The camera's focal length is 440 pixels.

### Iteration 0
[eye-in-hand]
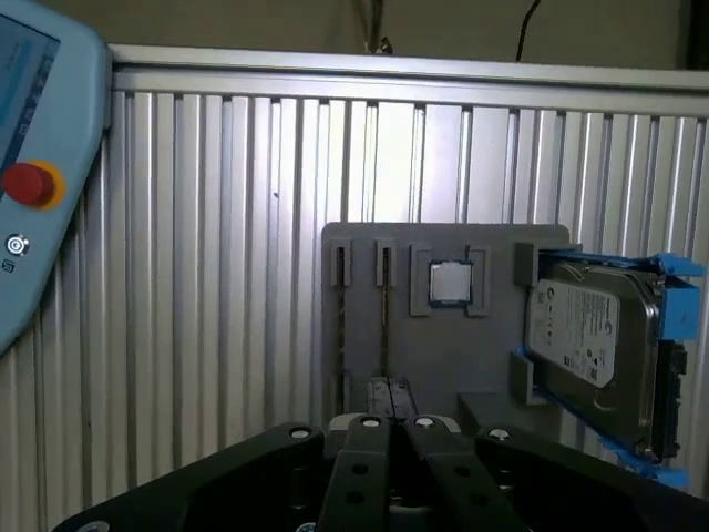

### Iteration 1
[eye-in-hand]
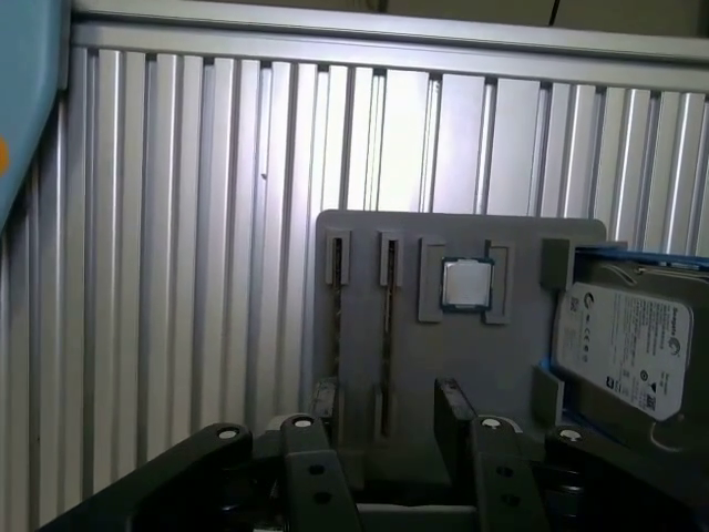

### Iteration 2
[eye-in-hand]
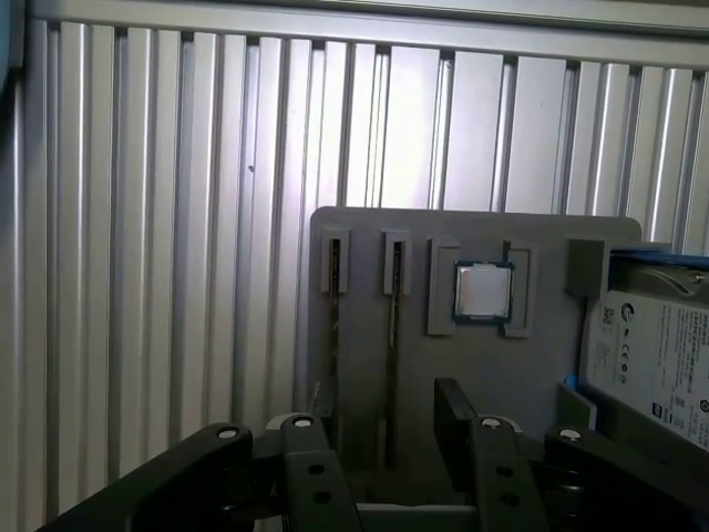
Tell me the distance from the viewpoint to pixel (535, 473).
About 10.8 centimeters.
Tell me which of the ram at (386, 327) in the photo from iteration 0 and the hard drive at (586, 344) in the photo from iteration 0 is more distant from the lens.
The ram.
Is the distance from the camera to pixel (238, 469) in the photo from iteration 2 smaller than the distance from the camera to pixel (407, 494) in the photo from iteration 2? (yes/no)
Yes.
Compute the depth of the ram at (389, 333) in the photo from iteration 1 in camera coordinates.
About 30.8 centimeters.
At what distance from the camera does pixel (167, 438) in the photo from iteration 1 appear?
About 32.5 centimeters.
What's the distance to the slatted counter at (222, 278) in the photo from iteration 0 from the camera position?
About 37.0 centimeters.
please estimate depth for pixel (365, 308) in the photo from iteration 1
About 30.9 centimeters.
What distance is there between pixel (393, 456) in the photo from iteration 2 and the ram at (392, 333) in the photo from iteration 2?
About 7.3 centimeters.
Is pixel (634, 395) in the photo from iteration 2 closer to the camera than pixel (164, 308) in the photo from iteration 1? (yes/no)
Yes.
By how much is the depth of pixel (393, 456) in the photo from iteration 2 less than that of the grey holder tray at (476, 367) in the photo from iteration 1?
5.4 centimeters.
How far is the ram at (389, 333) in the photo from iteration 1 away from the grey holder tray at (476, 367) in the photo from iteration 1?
About 6.9 centimeters.
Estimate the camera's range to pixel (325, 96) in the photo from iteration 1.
About 30.6 centimeters.
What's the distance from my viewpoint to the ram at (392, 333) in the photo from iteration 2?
About 26.9 centimeters.
